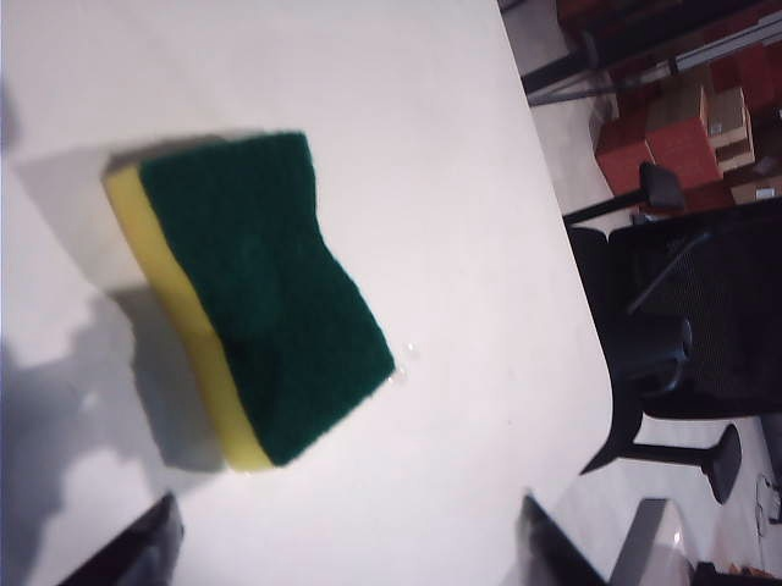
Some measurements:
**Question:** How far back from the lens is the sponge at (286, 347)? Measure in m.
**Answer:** Estimated at 0.186 m.

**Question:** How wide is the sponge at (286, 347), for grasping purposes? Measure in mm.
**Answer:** About 61 mm across.

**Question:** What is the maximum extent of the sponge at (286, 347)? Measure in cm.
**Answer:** Around 10.0 cm, longest side.

